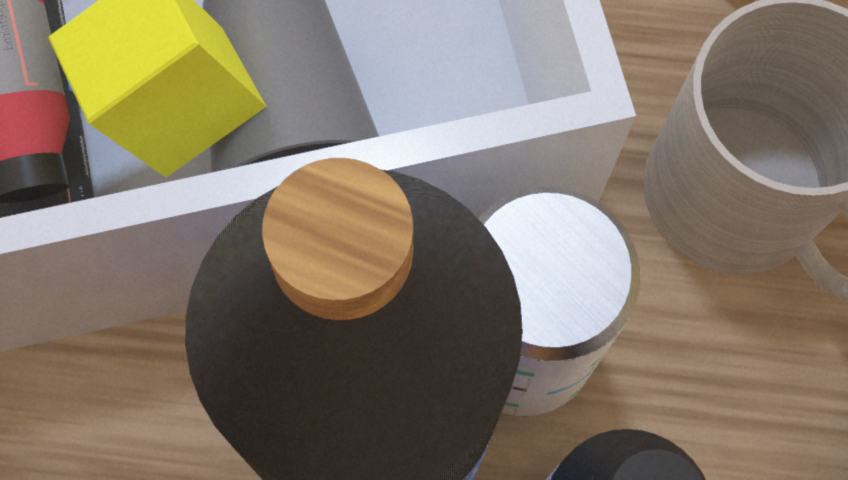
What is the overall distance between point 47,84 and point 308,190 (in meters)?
0.282

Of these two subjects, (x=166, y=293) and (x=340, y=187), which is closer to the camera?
(x=340, y=187)

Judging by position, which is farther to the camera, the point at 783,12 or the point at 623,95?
the point at 783,12

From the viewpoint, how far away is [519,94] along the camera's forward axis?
0.589 metres

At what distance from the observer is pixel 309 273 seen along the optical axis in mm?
239

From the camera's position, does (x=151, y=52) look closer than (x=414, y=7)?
Yes

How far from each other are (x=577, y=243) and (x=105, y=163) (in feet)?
0.818

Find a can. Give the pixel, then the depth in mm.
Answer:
(563, 289), 435 mm

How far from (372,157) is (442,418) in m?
0.177

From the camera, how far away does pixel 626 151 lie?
584mm

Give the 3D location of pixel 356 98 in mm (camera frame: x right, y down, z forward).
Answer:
(-29, -61, 525)

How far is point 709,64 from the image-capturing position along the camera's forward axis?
1.715 feet

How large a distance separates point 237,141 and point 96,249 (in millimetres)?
80

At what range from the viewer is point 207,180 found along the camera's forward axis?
44.9 centimetres

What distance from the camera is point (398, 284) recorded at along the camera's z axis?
0.249 m

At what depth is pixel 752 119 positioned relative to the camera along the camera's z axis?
1.922 ft

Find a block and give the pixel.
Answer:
(156, 78)

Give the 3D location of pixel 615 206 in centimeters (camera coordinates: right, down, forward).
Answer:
(9.1, -1.6, 57.5)

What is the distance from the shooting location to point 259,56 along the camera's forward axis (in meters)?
0.515
